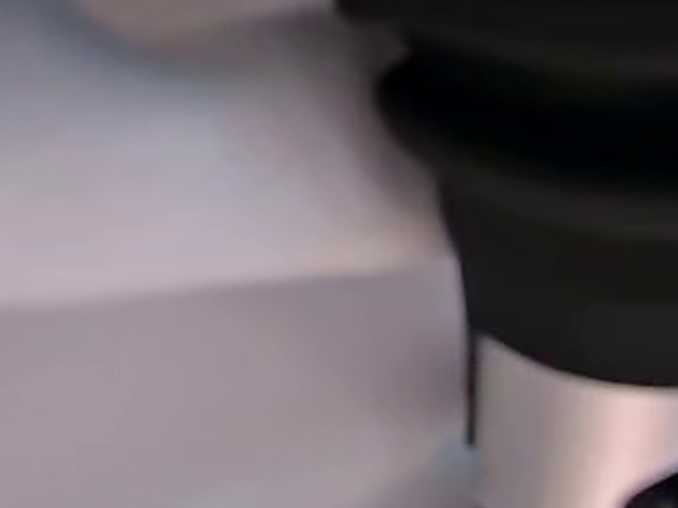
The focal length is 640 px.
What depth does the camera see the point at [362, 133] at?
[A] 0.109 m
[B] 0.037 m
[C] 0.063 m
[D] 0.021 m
[A]

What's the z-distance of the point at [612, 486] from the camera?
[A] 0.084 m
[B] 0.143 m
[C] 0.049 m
[A]

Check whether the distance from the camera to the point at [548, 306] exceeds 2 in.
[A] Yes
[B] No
[A]

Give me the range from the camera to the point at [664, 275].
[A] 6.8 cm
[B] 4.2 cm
[A]

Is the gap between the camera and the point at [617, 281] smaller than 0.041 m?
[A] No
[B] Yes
[A]

